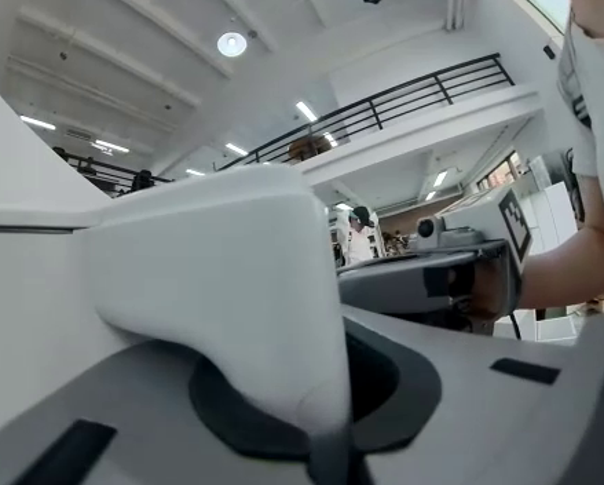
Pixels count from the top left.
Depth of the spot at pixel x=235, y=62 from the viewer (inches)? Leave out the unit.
153
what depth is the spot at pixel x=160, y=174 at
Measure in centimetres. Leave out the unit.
634
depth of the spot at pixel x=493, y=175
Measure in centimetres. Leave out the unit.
440
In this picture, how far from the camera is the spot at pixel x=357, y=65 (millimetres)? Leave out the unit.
3174
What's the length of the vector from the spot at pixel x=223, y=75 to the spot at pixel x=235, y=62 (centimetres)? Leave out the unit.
51
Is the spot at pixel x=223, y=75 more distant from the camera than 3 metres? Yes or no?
Yes
